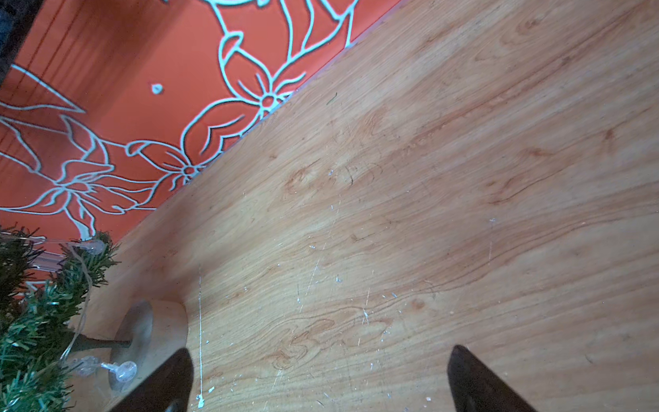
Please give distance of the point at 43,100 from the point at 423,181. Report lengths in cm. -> My estimate is 57.2 centimetres.
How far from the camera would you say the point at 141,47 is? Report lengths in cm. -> I'd say 37.7 centimetres.
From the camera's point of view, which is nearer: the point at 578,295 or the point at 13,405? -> Pretty sure it's the point at 578,295.
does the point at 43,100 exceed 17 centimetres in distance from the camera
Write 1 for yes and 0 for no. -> 1
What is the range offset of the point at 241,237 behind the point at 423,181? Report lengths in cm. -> It's 12.6 centimetres farther away.
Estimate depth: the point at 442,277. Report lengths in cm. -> 21.3 centimetres, roughly.
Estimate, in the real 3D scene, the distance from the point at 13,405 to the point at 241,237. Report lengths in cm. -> My estimate is 25.0 centimetres.
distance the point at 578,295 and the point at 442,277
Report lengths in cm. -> Estimated: 7.8 centimetres.
